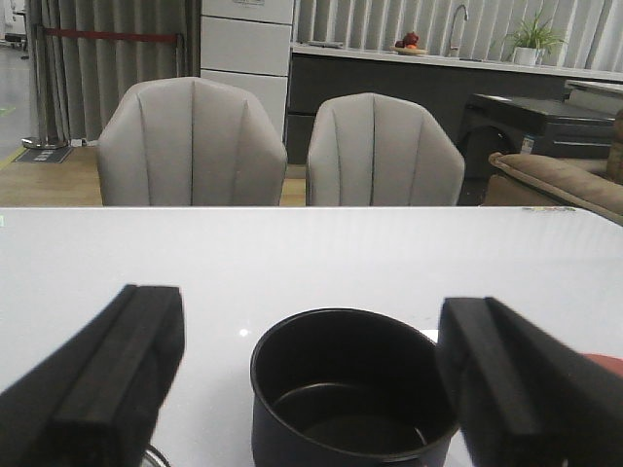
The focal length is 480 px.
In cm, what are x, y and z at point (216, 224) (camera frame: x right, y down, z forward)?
(-16.6, 2.2, 82.8)

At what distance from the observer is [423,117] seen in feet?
4.72

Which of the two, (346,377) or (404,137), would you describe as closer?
(346,377)

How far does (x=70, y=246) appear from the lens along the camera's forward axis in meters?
0.70

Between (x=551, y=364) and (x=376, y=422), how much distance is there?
397 mm

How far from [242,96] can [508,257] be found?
85.6 cm

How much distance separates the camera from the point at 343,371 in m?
0.47

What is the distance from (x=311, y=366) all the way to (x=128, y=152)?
3.075ft

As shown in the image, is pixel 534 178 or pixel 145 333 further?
pixel 534 178

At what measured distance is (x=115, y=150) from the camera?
1.19 meters

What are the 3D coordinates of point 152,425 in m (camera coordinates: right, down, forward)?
(-0.030, 0.040, 0.090)

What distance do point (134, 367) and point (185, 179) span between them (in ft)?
4.32

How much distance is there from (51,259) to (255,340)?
0.33 meters

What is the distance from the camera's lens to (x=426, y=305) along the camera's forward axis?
2.130 feet

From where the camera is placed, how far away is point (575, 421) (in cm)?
7.2

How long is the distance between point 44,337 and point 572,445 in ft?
1.83

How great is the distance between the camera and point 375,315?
1.466 feet

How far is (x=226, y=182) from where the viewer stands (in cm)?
135.6

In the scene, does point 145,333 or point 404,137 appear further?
point 404,137

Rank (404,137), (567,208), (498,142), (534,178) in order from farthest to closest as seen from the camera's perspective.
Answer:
(498,142), (534,178), (404,137), (567,208)

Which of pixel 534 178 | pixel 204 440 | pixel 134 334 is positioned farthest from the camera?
pixel 534 178

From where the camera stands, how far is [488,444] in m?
0.08

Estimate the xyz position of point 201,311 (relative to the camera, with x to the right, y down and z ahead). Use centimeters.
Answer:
(-13.5, 12.2, 58.5)
